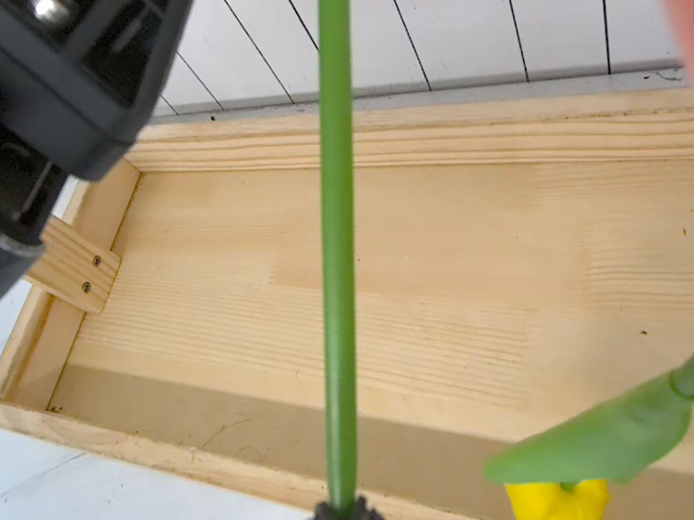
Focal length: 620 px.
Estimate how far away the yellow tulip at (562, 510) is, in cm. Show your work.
Actual size ≈ 4.2 cm
Edge pixels: (514, 513), (605, 508)
Apparent size = sqrt((605 - 514)^2 + (513 - 508)^2) = 91 px
Depth = focal length * actual size / apparent size = 620 * 4.2 / 91 = 28.6 cm
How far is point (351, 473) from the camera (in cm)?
9.0
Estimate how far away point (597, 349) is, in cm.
34.4
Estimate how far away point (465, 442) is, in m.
0.35
